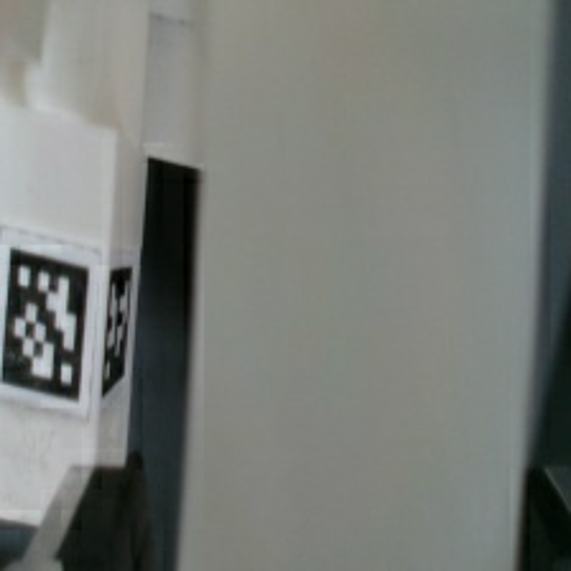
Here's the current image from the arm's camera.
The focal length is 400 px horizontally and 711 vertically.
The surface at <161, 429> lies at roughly 15.6 cm from the camera.
